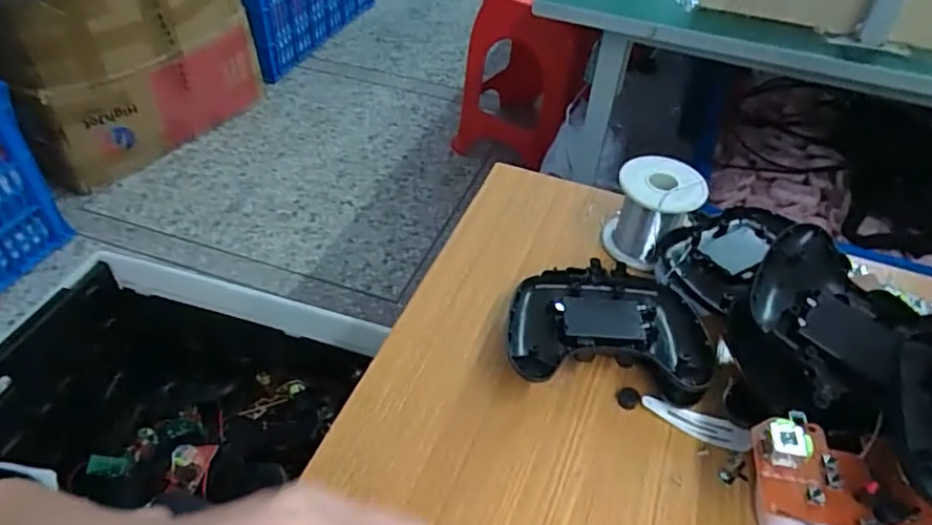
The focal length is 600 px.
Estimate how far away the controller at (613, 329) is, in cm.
39.9
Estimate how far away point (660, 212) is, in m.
0.436
